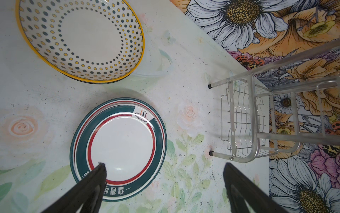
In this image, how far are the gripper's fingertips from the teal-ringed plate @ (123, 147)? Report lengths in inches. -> About 8.2 inches.
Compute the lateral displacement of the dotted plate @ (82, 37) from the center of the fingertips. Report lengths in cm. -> 16.7 centimeters to the left.
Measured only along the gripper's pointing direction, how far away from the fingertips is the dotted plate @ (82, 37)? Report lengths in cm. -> About 21.8 centimeters.
